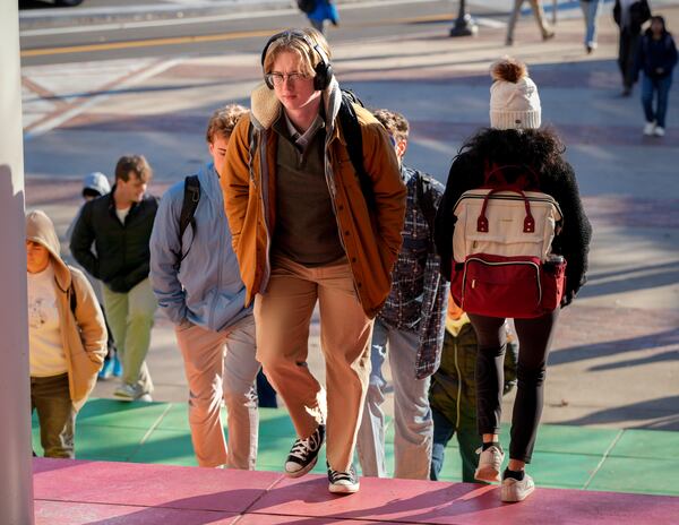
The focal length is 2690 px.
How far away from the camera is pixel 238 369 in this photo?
45.0 ft

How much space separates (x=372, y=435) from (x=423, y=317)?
2.88 feet

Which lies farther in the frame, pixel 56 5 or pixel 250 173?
pixel 56 5

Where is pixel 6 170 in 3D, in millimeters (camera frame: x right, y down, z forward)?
(-1127, -312, 9109)

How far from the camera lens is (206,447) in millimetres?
14562

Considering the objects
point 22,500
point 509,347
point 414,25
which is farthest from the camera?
point 414,25

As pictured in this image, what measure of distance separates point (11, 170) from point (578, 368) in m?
11.4

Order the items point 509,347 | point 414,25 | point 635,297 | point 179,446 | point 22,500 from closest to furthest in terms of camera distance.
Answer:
1. point 22,500
2. point 509,347
3. point 179,446
4. point 635,297
5. point 414,25

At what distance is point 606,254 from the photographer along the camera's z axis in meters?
25.1

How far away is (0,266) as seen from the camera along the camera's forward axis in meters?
9.17

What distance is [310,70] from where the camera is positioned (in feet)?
32.6

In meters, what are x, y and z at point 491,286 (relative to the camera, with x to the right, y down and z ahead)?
(0.59, 0.09, 10.51)

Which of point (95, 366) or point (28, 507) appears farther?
point (95, 366)

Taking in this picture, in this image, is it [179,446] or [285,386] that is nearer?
[285,386]

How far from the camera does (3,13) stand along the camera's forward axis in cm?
882

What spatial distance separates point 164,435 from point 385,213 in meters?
7.31

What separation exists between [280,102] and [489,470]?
1.87 metres

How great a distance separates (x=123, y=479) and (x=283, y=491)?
880 millimetres

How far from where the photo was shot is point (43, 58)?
46.7 meters

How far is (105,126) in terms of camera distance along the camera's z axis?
36000 mm

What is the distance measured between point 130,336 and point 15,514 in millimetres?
9106

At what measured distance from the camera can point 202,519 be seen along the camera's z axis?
1072cm

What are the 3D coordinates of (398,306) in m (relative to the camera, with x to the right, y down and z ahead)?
(0.29, 0.21, 13.02)
